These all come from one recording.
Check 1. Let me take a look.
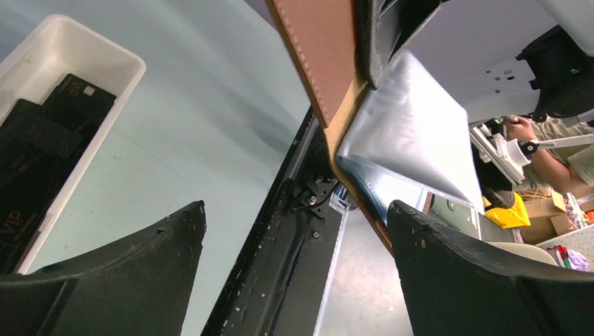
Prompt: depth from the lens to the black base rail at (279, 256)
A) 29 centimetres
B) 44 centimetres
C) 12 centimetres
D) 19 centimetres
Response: B) 44 centimetres

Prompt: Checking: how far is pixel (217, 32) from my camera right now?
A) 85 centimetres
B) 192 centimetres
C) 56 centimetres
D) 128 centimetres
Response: C) 56 centimetres

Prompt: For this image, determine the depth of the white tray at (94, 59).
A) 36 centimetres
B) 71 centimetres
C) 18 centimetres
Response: A) 36 centimetres

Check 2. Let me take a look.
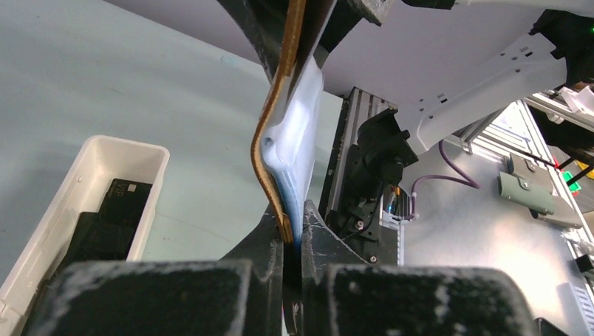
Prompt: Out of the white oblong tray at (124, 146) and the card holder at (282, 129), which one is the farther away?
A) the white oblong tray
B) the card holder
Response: A) the white oblong tray

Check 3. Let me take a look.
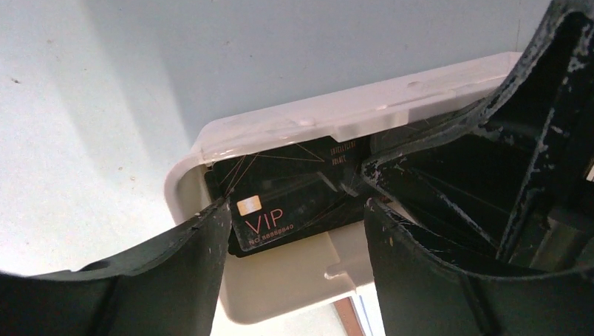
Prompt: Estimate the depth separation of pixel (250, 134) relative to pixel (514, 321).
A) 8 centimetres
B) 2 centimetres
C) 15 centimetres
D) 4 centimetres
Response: A) 8 centimetres

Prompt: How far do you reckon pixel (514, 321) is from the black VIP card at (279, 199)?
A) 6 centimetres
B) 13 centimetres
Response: B) 13 centimetres

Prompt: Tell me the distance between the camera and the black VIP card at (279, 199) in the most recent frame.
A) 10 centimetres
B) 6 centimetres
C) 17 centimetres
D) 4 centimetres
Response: C) 17 centimetres

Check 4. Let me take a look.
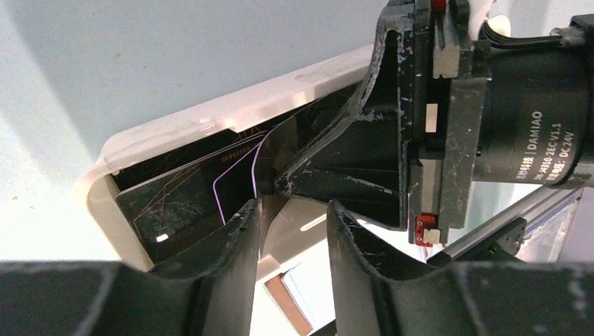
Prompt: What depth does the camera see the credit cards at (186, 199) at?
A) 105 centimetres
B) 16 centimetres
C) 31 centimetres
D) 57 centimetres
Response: B) 16 centimetres

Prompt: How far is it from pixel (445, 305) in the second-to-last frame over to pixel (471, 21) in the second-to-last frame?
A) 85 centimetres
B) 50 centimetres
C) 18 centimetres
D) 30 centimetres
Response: C) 18 centimetres

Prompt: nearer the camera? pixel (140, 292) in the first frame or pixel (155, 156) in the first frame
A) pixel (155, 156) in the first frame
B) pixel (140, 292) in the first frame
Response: B) pixel (140, 292) in the first frame

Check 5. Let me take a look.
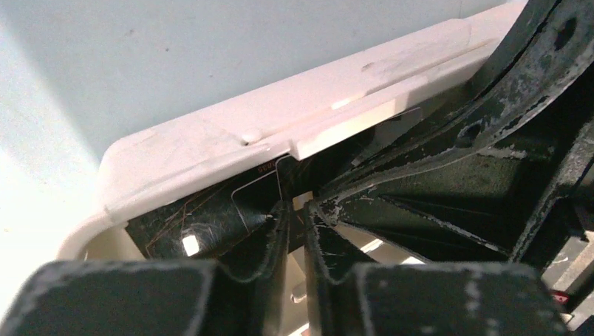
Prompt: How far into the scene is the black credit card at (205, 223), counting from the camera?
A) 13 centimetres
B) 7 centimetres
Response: A) 13 centimetres

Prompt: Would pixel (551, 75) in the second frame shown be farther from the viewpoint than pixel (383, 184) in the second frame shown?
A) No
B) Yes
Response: A) No

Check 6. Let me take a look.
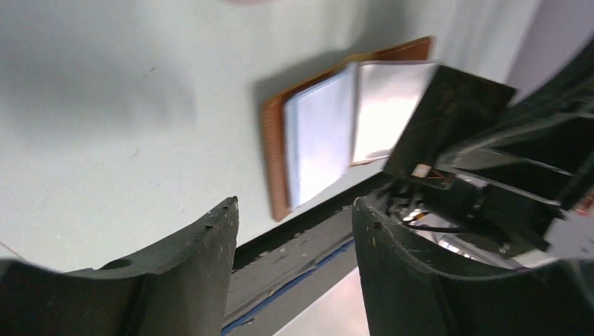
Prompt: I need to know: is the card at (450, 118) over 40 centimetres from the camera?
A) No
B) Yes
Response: A) No

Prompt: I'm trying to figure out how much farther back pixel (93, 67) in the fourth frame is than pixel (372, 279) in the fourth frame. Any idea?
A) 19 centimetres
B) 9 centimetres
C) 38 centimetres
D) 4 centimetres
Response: B) 9 centimetres

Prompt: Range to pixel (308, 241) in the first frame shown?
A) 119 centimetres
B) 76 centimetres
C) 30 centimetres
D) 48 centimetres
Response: D) 48 centimetres

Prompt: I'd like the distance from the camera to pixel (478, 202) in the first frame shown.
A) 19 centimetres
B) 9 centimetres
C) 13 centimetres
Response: C) 13 centimetres

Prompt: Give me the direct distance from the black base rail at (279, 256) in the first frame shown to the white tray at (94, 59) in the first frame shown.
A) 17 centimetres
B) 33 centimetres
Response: B) 33 centimetres

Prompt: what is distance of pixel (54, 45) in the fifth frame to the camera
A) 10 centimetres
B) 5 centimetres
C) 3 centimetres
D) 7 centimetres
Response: A) 10 centimetres

